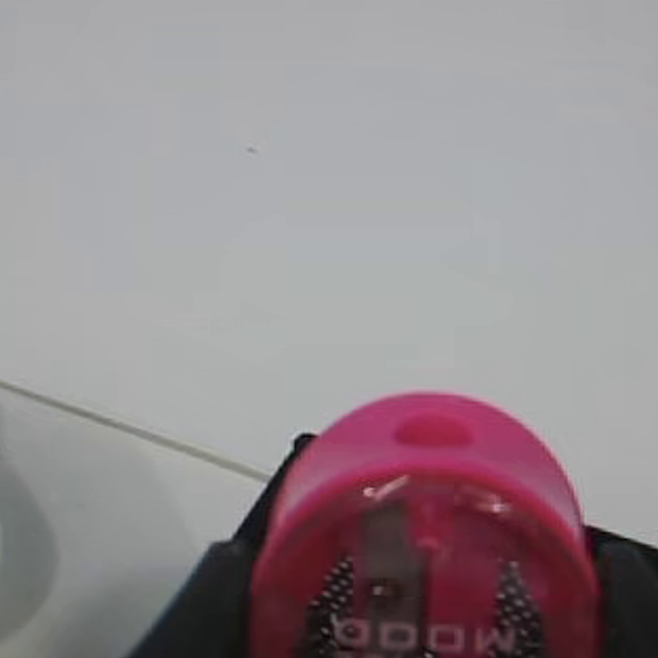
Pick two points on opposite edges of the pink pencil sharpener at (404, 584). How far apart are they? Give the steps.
Real size ≈ 3.5 cm
Opposite edges: (251, 584), (598, 584)
Size in pixels = 598 - 251 = 347 px
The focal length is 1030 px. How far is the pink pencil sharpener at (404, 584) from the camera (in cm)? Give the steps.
Distance = focal length × real size / size in pixels = 1030 × 3.5 / 347 = 10.4 cm
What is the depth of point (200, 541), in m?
0.283
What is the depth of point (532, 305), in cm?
36.9
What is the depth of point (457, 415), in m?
0.109
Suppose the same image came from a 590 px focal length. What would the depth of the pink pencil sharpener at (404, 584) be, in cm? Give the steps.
Distance = focal length × real size / size in pixels = 590 × 3.5 / 347 = 6.0 cm
